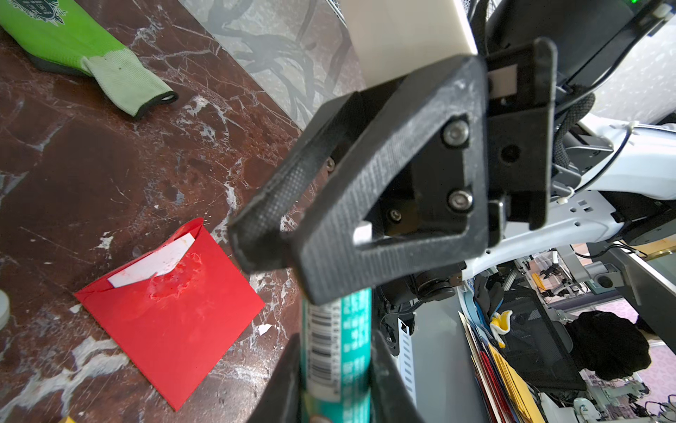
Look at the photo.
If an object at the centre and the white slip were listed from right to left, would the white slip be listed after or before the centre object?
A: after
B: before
A

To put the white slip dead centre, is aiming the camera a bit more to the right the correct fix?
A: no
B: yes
A

